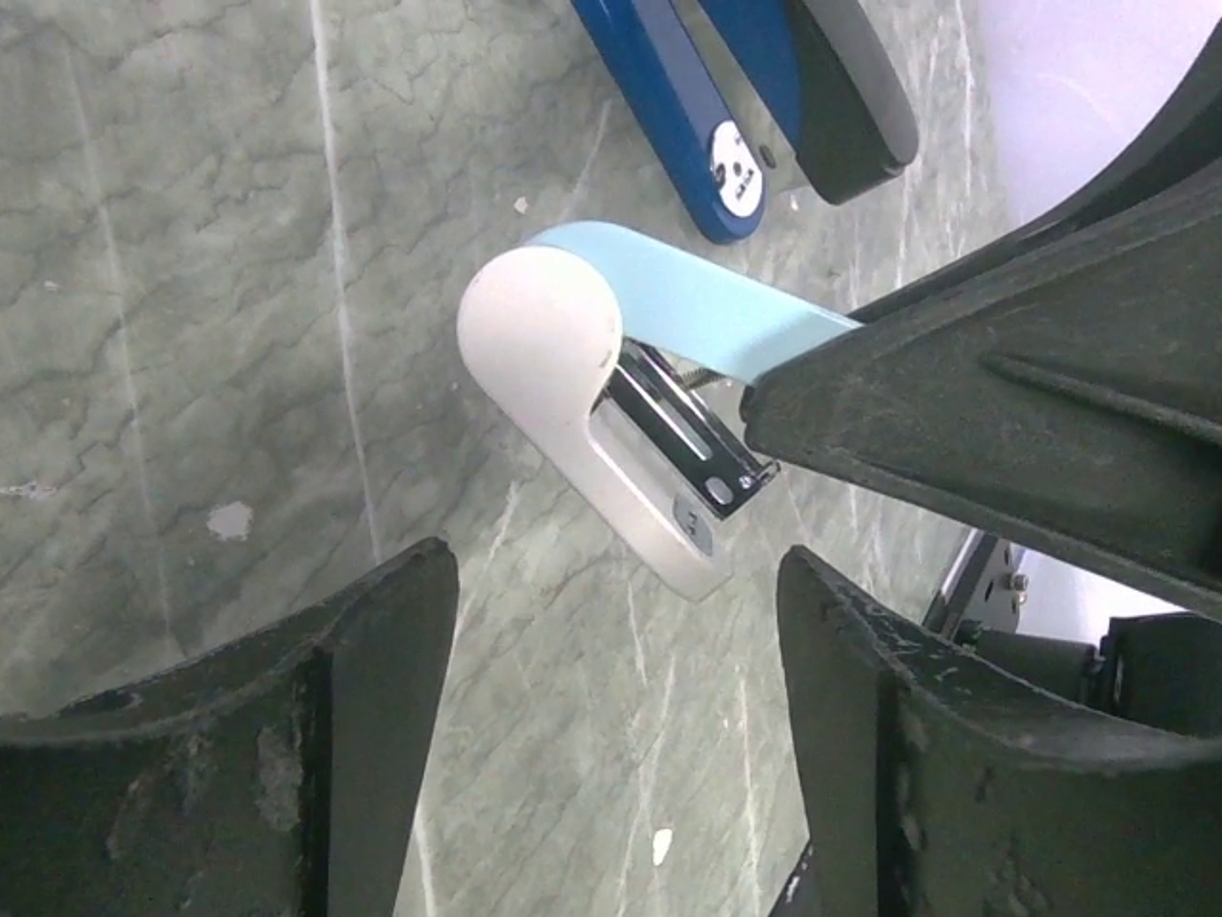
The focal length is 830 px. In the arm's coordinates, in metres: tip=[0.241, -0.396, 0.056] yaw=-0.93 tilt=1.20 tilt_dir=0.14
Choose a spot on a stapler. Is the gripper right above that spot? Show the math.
Stapler: pixel (661, 96)
Going straight down, the gripper lands at: (613, 560)
Gap right in the image ~ 0.057 m
Gap up in the image ~ 0.122 m
Image right, in the arm's axes = (cos(yaw), sin(yaw)) = (cos(-0.93), sin(-0.93)) = (0.598, -0.802)
Image up, in the arm's axes = (-sin(yaw), cos(yaw)) = (0.802, 0.598)
Move = gap right * image right + gap up * image up = 0.057 * (0.598, -0.802) + 0.122 * (0.802, 0.598) = (0.132, 0.027) m
Target = tip + move = (0.241, -0.396) + (0.132, 0.027) = (0.373, -0.369) m
Distance to move = sqrt(0.132**2 + 0.027**2) = 0.135 m
Lined up (within 0.02 m)? 0.135 >= 0.02, so no
